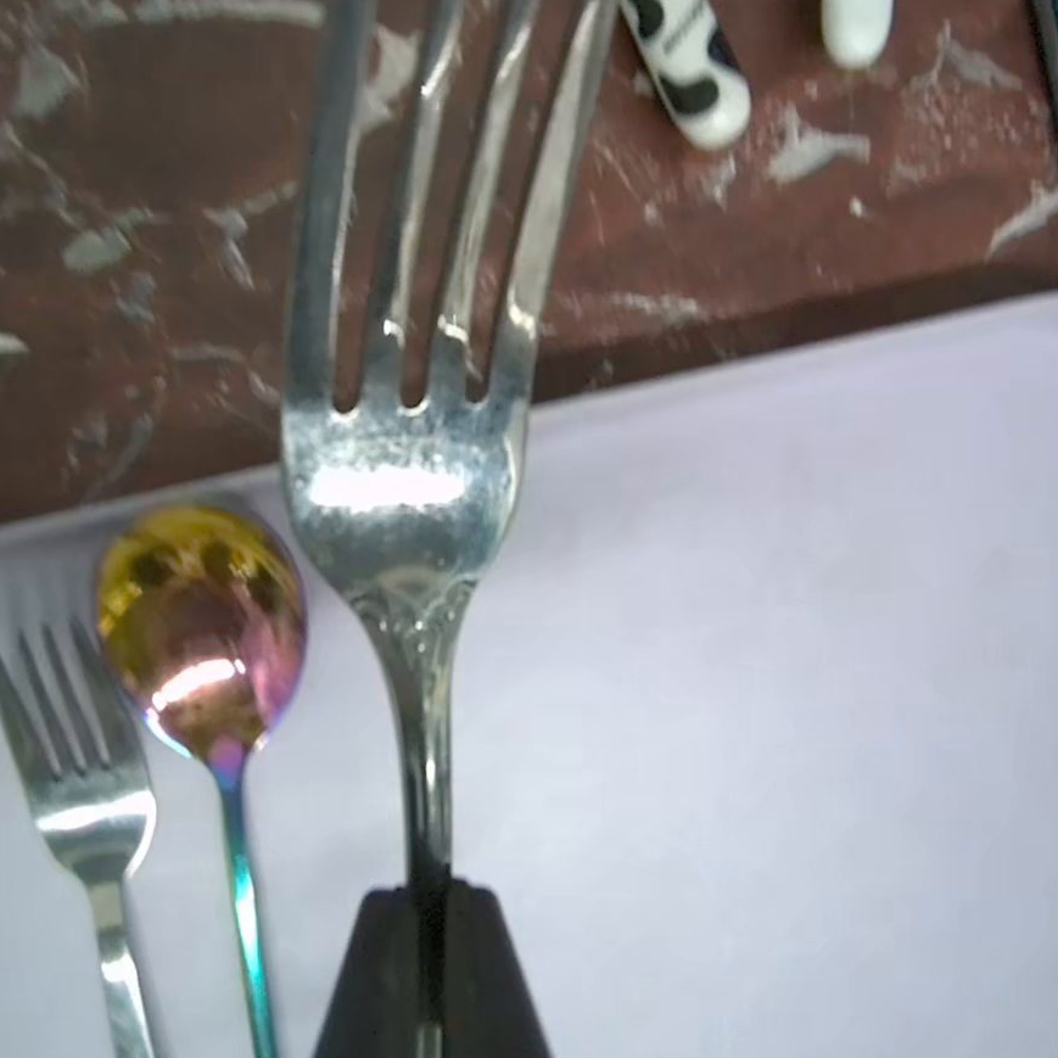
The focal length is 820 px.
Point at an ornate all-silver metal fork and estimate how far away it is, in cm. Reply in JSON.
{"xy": [406, 477], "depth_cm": 8.7}
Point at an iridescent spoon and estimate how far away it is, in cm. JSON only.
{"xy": [202, 594], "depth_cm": 14.8}
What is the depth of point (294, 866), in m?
0.174
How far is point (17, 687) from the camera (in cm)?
16.5
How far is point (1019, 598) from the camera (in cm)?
19.4
